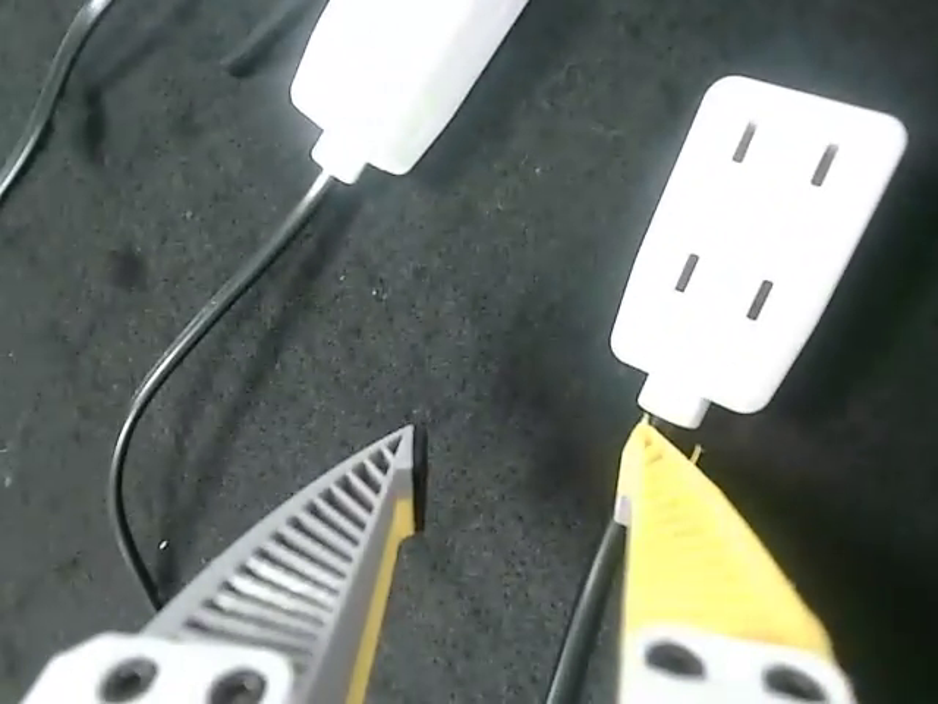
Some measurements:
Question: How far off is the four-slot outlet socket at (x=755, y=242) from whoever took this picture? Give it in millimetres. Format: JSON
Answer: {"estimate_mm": 105}

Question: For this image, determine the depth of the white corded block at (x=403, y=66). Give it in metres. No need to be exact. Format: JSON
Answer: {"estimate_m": 0.13}

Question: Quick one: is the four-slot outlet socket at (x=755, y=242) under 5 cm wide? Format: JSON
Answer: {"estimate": true}

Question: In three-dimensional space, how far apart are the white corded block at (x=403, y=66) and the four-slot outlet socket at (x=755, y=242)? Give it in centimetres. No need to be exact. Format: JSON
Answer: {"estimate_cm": 7}

